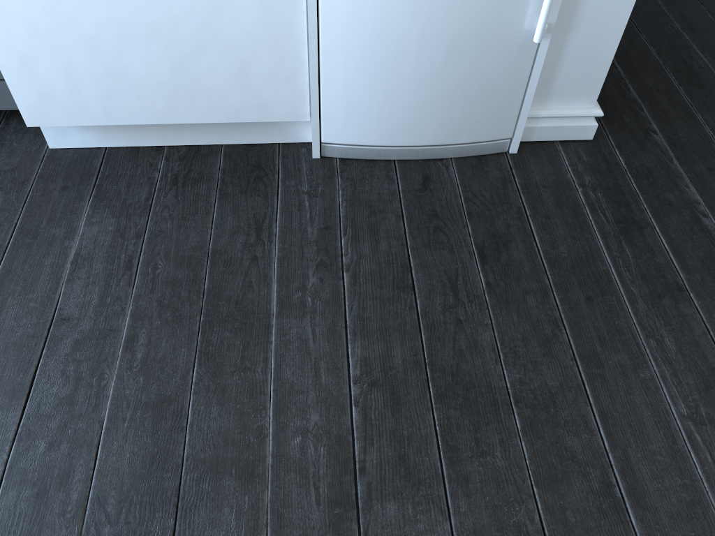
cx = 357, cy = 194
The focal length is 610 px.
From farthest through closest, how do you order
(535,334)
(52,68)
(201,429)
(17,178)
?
(17,178) > (52,68) > (535,334) > (201,429)

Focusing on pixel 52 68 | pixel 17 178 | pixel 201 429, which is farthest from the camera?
pixel 17 178

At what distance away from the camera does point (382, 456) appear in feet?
4.11

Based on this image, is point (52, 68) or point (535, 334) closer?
point (535, 334)

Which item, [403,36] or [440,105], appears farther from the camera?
[440,105]

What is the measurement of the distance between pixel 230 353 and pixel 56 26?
2.90 ft

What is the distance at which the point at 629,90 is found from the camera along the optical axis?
6.98 ft

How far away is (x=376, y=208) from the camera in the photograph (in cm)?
172

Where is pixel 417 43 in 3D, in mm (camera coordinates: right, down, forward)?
(151, -381, 1551)

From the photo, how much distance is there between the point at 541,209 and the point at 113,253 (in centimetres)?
116

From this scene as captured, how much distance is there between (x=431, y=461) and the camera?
125 cm

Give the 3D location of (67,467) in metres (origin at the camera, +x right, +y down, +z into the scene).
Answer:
(-0.57, 0.54, 1.22)

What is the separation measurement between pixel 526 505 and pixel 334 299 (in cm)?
60

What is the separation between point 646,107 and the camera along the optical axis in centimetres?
207

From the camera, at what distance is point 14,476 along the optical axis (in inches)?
47.4

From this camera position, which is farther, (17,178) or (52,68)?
(17,178)

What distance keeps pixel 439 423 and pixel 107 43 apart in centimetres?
119

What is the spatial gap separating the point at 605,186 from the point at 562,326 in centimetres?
53

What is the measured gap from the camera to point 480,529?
1.16 meters

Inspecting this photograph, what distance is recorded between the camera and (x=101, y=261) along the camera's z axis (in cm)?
156

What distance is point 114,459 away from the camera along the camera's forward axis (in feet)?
4.04

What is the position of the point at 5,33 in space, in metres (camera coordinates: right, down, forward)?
(-0.85, -0.39, 1.48)

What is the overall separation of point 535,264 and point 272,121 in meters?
0.82
